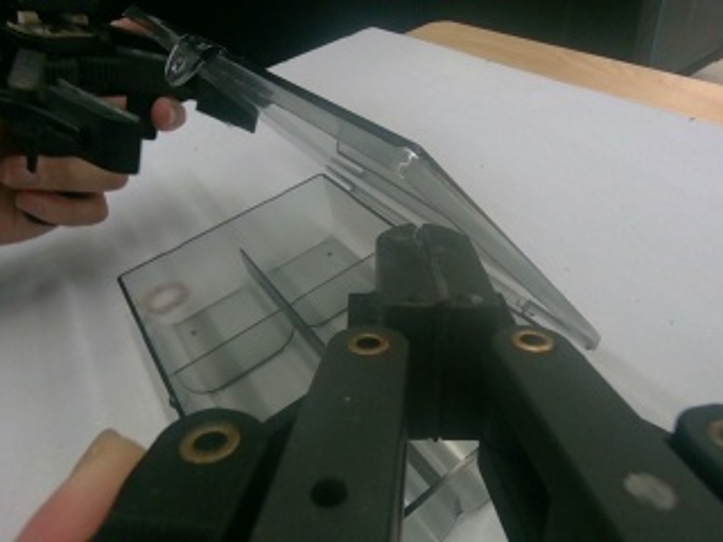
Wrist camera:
How far is the surface at (640, 308) to the surface at (242, 396)? Roughly 193 mm
Is distance camera to the surface at (640, 308) smaller than 100 mm? Write 1 for yes and 0 for no. 0
Who is nearer to the camera, the surface at (674, 247) or the surface at (14, 348)? The surface at (674, 247)
Can you tell if the surface at (527, 455) is more than 100 mm away from the camera? Write 1 for yes and 0 for no. 0
distance from camera to the surface at (414, 256)? Roughly 100 mm
